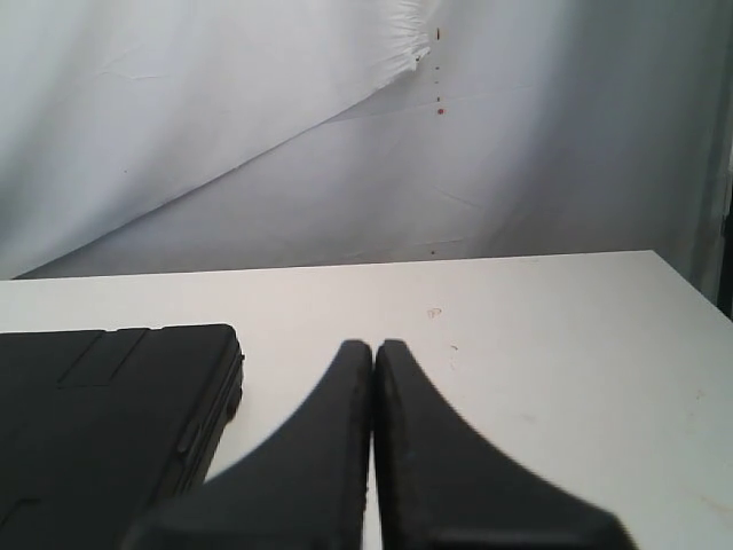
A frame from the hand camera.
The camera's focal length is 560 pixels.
ok so the spot at x=352, y=118 and the spot at x=393, y=316, which one is further away from the camera in this shot
Options: the spot at x=393, y=316 | the spot at x=352, y=118
the spot at x=352, y=118

Can you measure the spot at x=170, y=345 to the spot at x=285, y=226?
Options: 56.1 cm | 9.9 cm | 31.4 cm | 17.6 cm
56.1 cm

Compare the depth of the spot at x=170, y=345 and the spot at x=285, y=226; which is closer to the camera?
Options: the spot at x=285, y=226 | the spot at x=170, y=345
the spot at x=170, y=345

Say how much deeper the spot at x=460, y=150 sits than the spot at x=88, y=477.
Options: 42.0 cm | 62.3 cm | 92.6 cm
62.3 cm

What's the length of the vector from the spot at x=352, y=118 to the spot at x=88, y=477?
Options: 70.2 cm | 134.6 cm
70.2 cm

Say the depth of the spot at x=403, y=79.
Options: 90.1 cm | 44.7 cm | 365.3 cm | 181.4 cm
90.1 cm

The spot at x=393, y=316 and the spot at x=403, y=79: distance?
Options: 97.2 cm | 430.2 cm | 204.5 cm | 46.2 cm
46.2 cm

